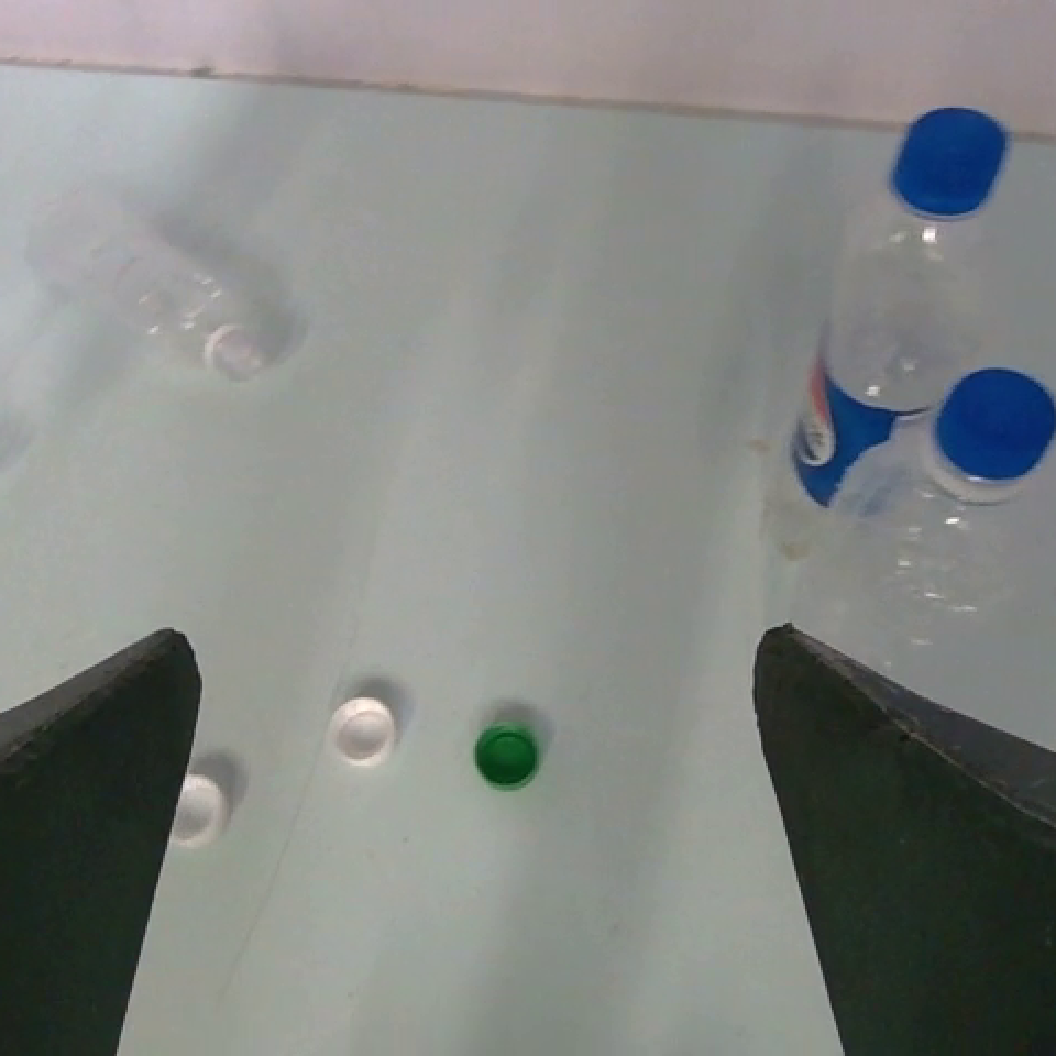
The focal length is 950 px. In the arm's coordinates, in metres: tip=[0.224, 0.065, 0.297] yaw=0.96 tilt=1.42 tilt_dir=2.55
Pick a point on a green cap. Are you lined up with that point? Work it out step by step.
Green cap: at (504, 746)
Where the gripper would land if lowered straight down: (577, 922)
Gap right in the image ≈ -0.030 m
Gap up in the image ≈ 0.076 m
Image right, in the arm's axes = (cos(yaw), sin(yaw)) = (cos(0.96), sin(0.96)) = (0.574, 0.819)
Image up, in the arm's axes = (-sin(yaw), cos(yaw)) = (-0.819, 0.574)
Move = gap right × image right + gap up × image up = -0.030 × (0.574, 0.819) + 0.076 × (-0.819, 0.574) = (-0.079, 0.019) m
Goal = tip + move = (0.224, 0.065) + (-0.079, 0.019) = (0.145, 0.084) m
Distance to move = √((-0.079)² + 0.019²) = 0.081 m
Lined up (within 0.02 m)? 0.081 ≥ 0.02, so no
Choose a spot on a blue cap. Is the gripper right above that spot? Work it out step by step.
Blue cap: at (951, 155)
Where the gripper would land if lowered straight down: (577, 922)
Gap right in the image ≈ 0.133 m
Gap up in the image ≈ 0.175 m
Image right, in the arm's axes = (cos(yaw), sin(yaw)) = (cos(0.96), sin(0.96)) = (0.574, 0.819)
Image up, in the arm's axes = (-sin(yaw), cos(yaw)) = (-0.819, 0.574)
Move = gap right × image right + gap up × image up = 0.133 × (0.574, 0.819) + 0.175 × (-0.819, 0.574) = (-0.067, 0.209) m
Goal = tip + move = (0.224, 0.065) + (-0.067, 0.209) = (0.157, 0.274) m
Distance to move = √((-0.067)² + 0.209²) = 0.219 m
Lined up (within 0.02 m)? 0.219 ≥ 0.02, so no
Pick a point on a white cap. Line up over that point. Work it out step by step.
White cap: at (361, 720)
Where the gripper would land if lowered straight down: (577, 922)
Gap right in the image ≈ -0.097 m
Gap up in the image ≈ 0.092 m
Image right, in the arm's axes = (cos(yaw), sin(yaw)) = (cos(0.96), sin(0.96)) = (0.574, 0.819)
Image up, in the arm's axes = (-sin(yaw), cos(yaw)) = (-0.819, 0.574)
Move = gap right × image right + gap up × image up = -0.097 × (0.574, 0.819) + 0.092 × (-0.819, 0.574) = (-0.131, -0.027) m
Goal = tip + move = (0.224, 0.065) + (-0.131, -0.027) = (0.093, 0.038) m
Distance to move = √((-0.131)² + (-0.027)²) = 0.134 m
Lined up already (within 0.02 m)? 0.134 ≥ 0.02, so no
